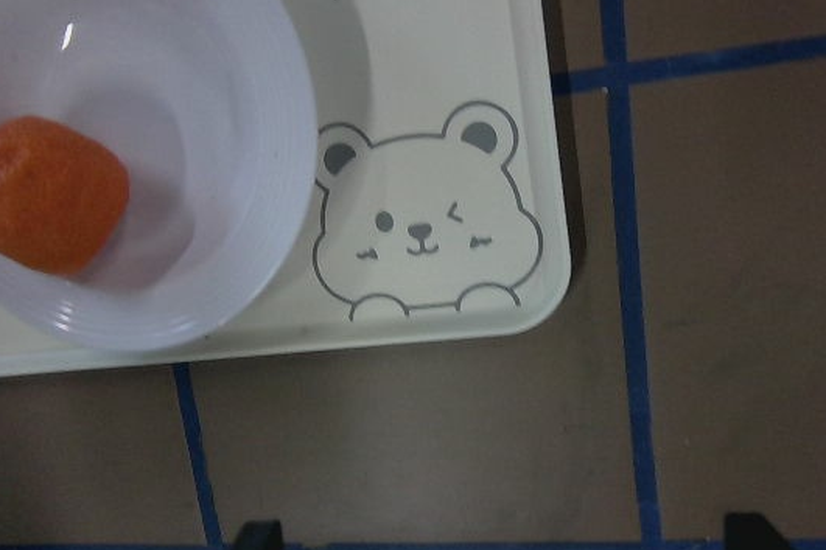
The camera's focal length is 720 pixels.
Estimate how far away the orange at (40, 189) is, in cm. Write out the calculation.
True size ≈ 6.3 cm
Endpoints: (8, 255), (71, 129)
Size in pixels = √((71 − 8)² + (255 − 129)²) = 141 px
Depth = focal length × true size / size in pixels = 720 × 6.3 / 141 = 32.2 cm
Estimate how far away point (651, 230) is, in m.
0.33
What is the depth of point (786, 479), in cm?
34.1
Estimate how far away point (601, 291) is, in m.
0.34
